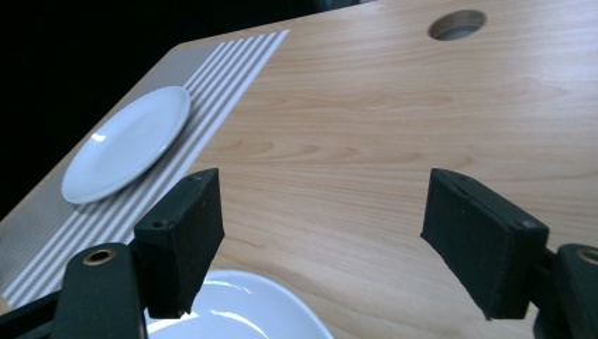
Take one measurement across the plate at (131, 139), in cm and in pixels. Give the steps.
Real size ~ 20.4 cm
Opposite edges: (64, 197), (188, 93)
Apparent size = sqrt((188 - 64)**2 + (197 - 93)**2) = 162 px
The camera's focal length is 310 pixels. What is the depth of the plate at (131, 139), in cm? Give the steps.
Distance = focal length * real size / apparent size = 310 * 20.4 / 162 = 39.0 cm
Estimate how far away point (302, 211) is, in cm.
23.0
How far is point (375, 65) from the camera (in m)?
0.301
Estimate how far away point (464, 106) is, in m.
0.225
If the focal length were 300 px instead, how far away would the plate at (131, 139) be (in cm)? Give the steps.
Distance = focal length * real size / apparent size = 300 * 20.4 / 162 = 37.8 cm
